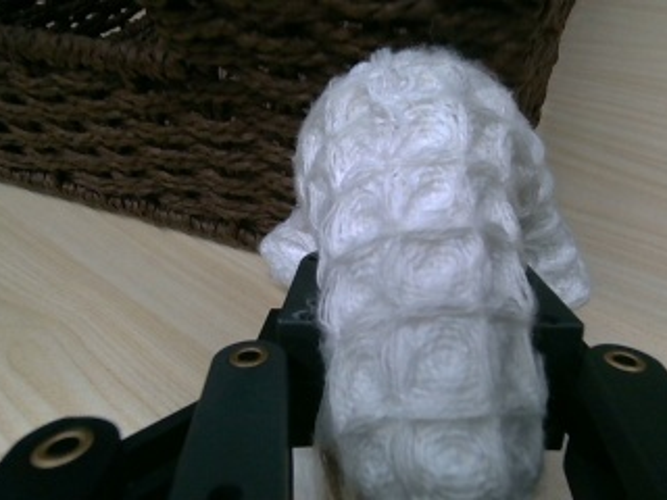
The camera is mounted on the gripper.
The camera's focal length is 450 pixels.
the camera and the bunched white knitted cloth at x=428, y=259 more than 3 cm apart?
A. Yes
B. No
A.
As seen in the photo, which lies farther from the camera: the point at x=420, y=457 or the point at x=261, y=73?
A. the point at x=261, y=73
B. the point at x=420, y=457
A.
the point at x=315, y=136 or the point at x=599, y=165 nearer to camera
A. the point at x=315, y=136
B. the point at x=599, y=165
A.
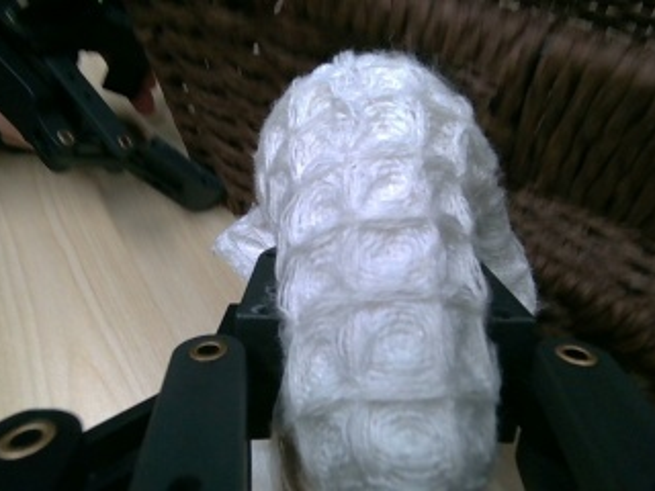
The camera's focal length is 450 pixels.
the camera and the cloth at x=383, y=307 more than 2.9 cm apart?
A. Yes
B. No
A.
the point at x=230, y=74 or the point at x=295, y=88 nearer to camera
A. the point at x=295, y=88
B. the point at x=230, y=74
A.
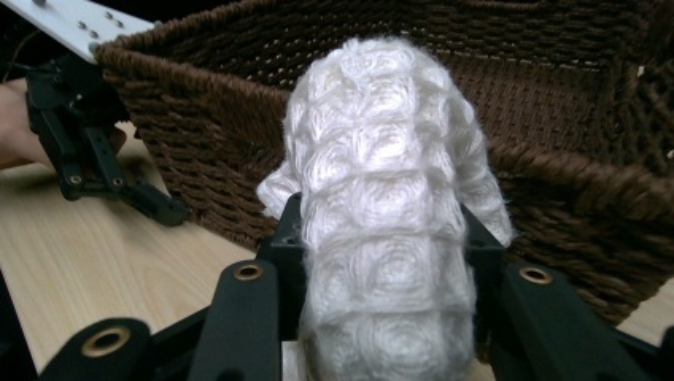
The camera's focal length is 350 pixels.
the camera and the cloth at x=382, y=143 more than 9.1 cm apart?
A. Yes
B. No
B.
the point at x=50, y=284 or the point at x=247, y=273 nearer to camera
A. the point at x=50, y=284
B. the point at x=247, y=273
B.
